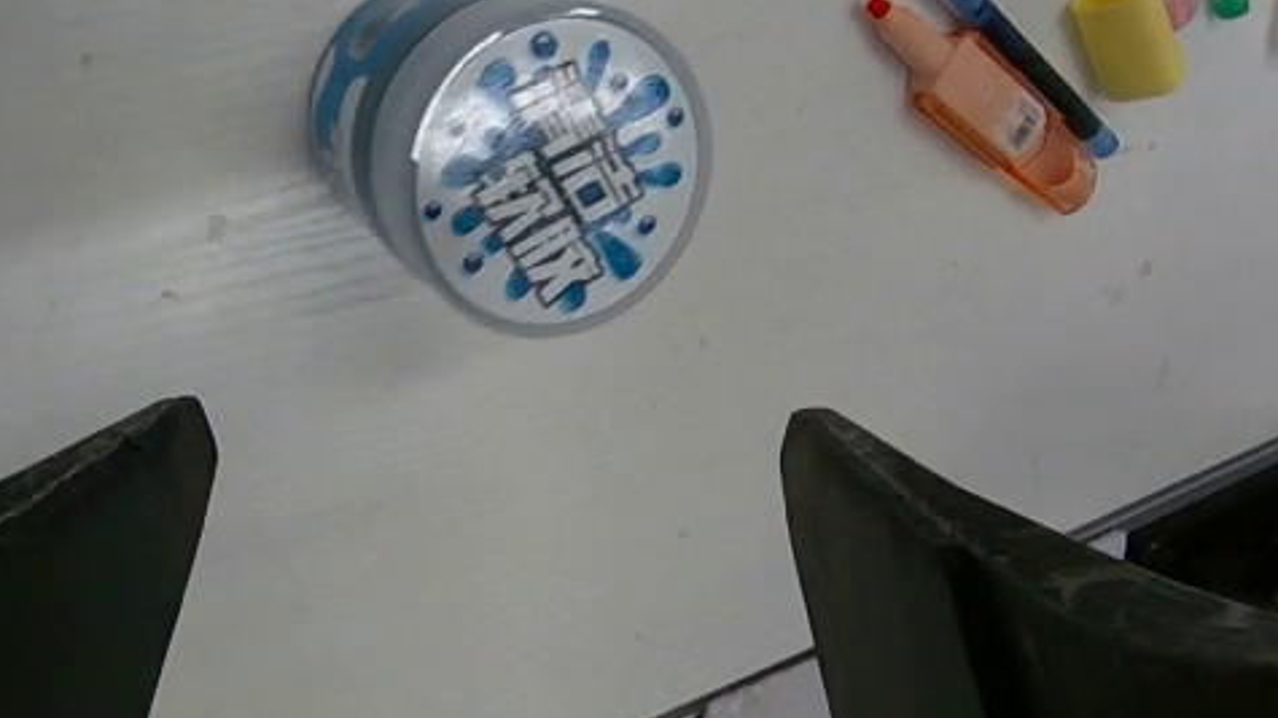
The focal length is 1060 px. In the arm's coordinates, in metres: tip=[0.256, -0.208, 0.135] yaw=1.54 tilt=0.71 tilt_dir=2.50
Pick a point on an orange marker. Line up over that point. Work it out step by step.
Orange marker: pixel (964, 87)
Spot straight below the gripper: (290, 240)
Gap right in the picture ≈ 0.193 m
Gap up in the picture ≈ 0.029 m
Picture right, in the arm's axes = (cos(yaw), sin(yaw)) = (cos(1.54), sin(1.54)) = (0.031, 1.000)
Picture up, in the arm's axes = (-sin(yaw), cos(yaw)) = (-1.000, 0.031)
Move = gap right × picture right + gap up × picture up = 0.193 × (0.031, 1.000) + 0.029 × (-1.000, 0.031) = (-0.023, 0.194) m
Goal = tip + move = (0.256, -0.208) + (-0.023, 0.194) = (0.233, -0.014) m
Length of the move = √((-0.023)² + 0.194²) = 0.195 m
Lined up before moving (within 0.02 m)? 0.195 ≥ 0.02, so no
